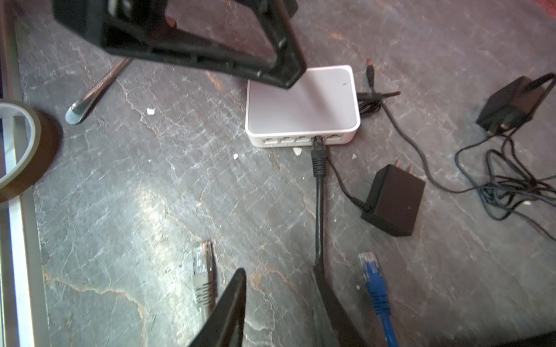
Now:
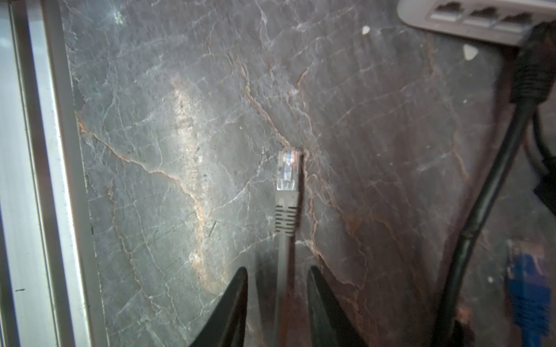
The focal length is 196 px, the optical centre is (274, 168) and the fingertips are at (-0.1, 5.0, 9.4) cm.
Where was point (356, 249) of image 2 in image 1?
[262, 299]
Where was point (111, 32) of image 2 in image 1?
[70, 203]
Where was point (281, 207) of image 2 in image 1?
[199, 286]
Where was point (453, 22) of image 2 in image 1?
[276, 143]
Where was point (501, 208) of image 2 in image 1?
[347, 235]
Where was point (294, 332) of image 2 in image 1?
out of view
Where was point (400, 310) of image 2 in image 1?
[306, 337]
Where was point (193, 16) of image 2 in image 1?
[127, 178]
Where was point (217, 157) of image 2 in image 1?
[151, 265]
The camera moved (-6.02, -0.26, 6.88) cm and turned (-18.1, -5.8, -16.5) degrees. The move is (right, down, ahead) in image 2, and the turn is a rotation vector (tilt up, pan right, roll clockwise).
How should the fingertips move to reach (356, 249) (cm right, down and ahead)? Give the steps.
In image 1: (262, 299)
Lens distortion: small
Corrected for the turn = (262, 299) rotated by (18.1, 5.8, 16.5) degrees = (259, 218)
Disparity in x = 259 - 356 = -97 px
Pixels from centre = 259 - 274 = -15 px
Depth = (focal length × move right - pixels from centre × move ahead) / disparity = (196 × (-6.02) - (-15) × 6.88) / (-97) = (-1179.92 - (-103.2)) / (-97) = -1076.72 / (-97) = 11.1 cm
Right of the camera ≈ 4.6 cm
Down from the camera ≈ 4.3 cm
Offset = (right, down, depth) - fingertips = (4.6, 4.3, 11.1) - (-0.1, 5.0, 9.4) = (4.7, -0.7, 1.7) cm
Between the fingers? no
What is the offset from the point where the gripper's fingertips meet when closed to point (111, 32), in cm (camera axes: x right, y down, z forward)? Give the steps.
In image 1: (70, 203)
Lens distortion: small, but non-square pixels can throw off triangulation
Estimated depth ≈ 11.2 cm
Right of the camera ≈ -9.4 cm
Down from the camera ≈ -7.3 cm
Offset = (right, down, depth) - fingertips = (-9.4, -7.3, 11.2) - (-0.1, 5.0, 9.4) = (-9.3, -12.3, 1.8) cm
Between the fingers? no
